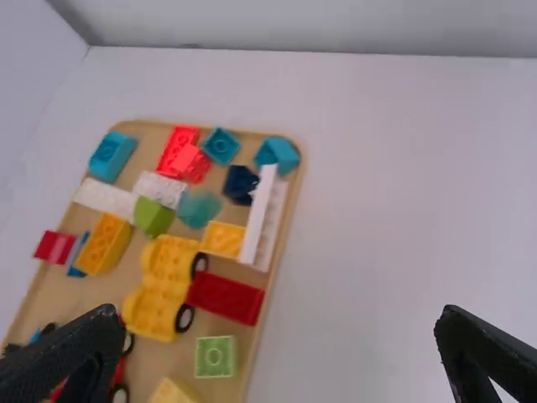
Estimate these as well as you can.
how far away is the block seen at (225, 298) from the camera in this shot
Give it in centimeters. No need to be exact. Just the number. 29
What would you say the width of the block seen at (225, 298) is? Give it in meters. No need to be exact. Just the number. 0.03
